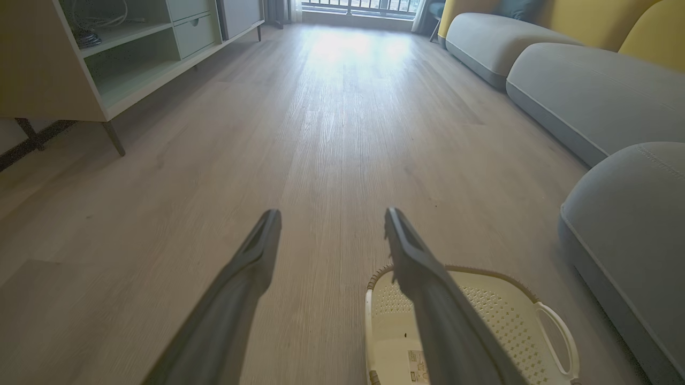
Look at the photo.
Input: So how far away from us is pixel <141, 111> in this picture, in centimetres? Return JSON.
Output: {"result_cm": 119}
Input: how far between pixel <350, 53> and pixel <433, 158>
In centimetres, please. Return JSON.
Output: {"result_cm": 159}
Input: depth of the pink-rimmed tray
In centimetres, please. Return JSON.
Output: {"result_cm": null}
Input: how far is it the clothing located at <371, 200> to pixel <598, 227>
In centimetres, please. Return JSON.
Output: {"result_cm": null}
